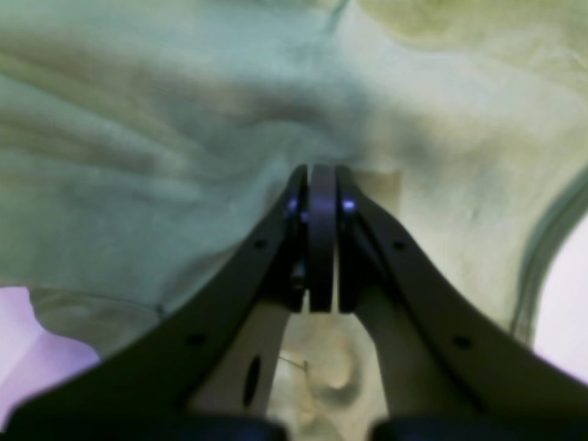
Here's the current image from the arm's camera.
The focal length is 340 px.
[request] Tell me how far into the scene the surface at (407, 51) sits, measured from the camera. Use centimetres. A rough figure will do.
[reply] 12
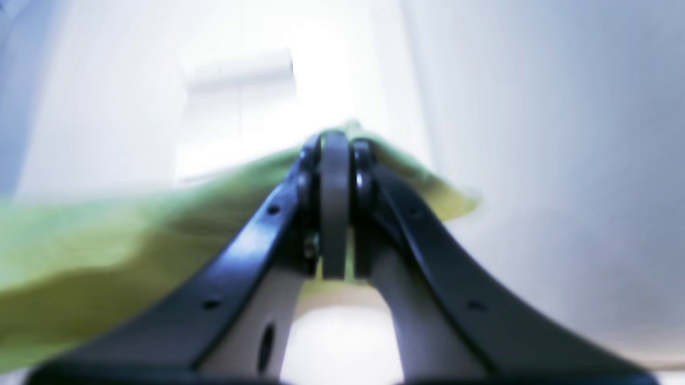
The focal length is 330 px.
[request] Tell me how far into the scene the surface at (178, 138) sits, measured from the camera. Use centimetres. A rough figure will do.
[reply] 61
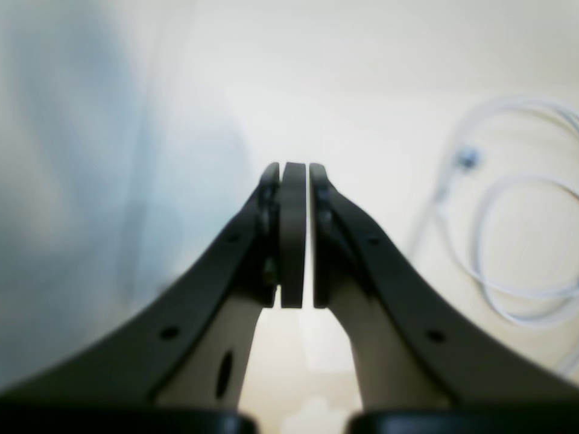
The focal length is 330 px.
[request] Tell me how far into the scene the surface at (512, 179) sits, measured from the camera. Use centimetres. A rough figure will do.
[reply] 22
